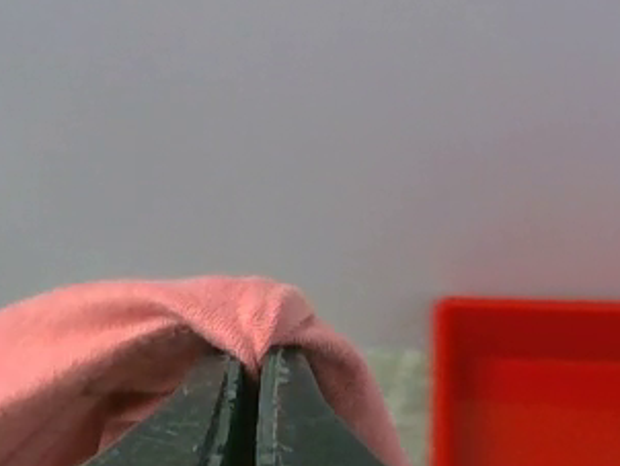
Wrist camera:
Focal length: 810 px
**Question:** distance from camera to the surface at (x=237, y=409)? Give it in inches. Digits only.
**Answer:** 4.2

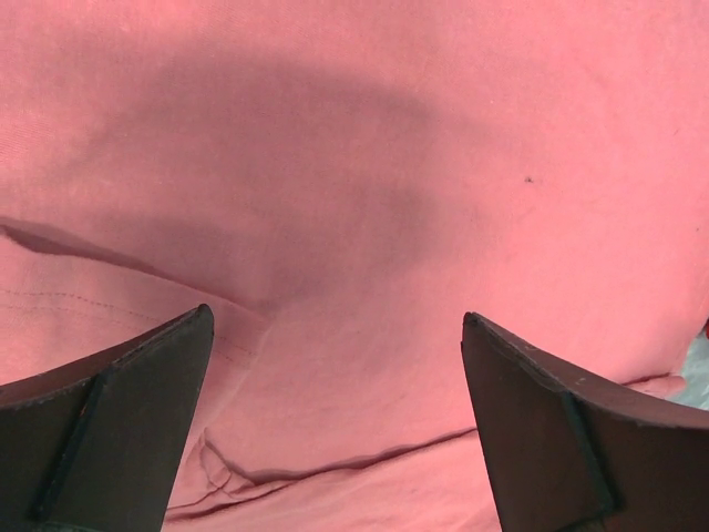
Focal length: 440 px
**Question:** distance from camera to the surface at (x=158, y=437)? Give it in inches. Digits only.
**Answer:** 4.3

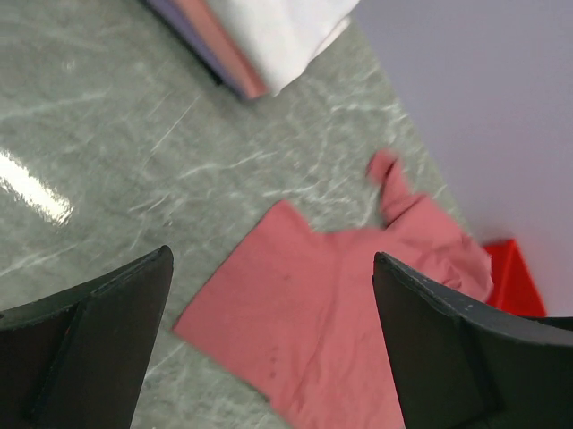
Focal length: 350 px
**Question:** distance from camera to the surface at (x=379, y=73)? Give it in inches. Digits only.
**Answer:** 22.6

